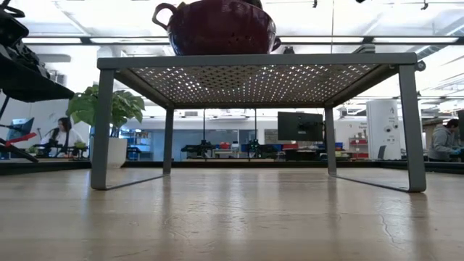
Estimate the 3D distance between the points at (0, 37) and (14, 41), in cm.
2.4
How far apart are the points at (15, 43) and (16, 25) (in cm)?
4.2
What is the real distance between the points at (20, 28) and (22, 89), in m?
0.116
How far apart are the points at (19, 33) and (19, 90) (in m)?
0.116
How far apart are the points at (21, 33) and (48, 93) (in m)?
0.093
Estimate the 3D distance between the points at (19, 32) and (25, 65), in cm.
5.7
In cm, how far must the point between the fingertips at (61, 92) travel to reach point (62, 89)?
3.3
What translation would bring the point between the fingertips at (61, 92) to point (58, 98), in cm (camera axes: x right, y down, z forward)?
-2.4, 0.5, 2.5
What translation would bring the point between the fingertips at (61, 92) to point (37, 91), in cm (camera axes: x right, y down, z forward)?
-0.8, 0.4, -3.4
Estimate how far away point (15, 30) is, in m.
0.340
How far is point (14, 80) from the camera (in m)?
0.295
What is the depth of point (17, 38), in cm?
35.1
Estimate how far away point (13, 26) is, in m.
0.333
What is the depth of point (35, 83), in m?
0.305
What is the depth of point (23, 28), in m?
0.347
